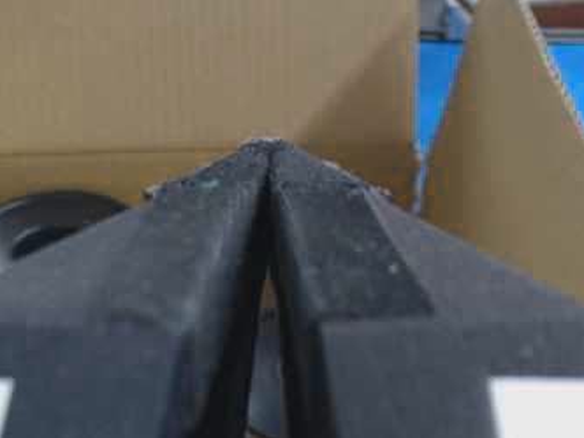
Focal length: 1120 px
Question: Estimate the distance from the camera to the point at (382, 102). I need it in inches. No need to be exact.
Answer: 18

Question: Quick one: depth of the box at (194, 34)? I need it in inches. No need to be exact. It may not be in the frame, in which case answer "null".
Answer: 18

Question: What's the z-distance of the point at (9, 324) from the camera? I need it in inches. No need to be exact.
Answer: 3

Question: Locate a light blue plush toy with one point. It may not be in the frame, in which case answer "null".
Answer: null

